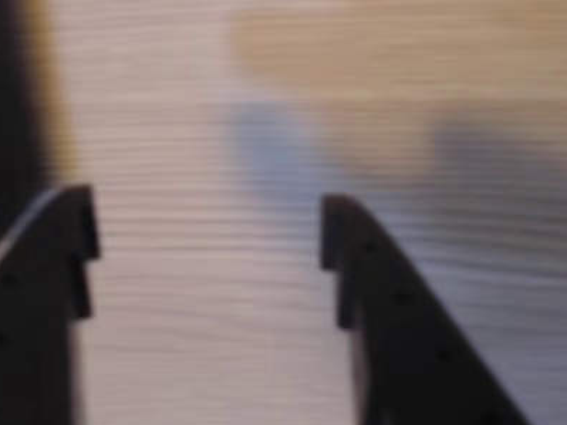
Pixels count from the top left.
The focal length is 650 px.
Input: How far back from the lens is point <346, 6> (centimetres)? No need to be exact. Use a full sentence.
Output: The distance from the camera to point <346, 6> is 16cm.
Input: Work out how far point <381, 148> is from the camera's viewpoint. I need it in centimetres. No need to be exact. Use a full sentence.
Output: The range from the camera to point <381, 148> is 17cm.
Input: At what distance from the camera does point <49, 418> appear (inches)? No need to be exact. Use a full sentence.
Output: Point <49, 418> sits 3in from the camera.
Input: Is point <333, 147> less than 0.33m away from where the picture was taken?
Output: Yes.
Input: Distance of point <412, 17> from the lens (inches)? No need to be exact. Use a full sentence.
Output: Point <412, 17> is at a depth of 6in.
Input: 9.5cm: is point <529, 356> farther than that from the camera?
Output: Yes.
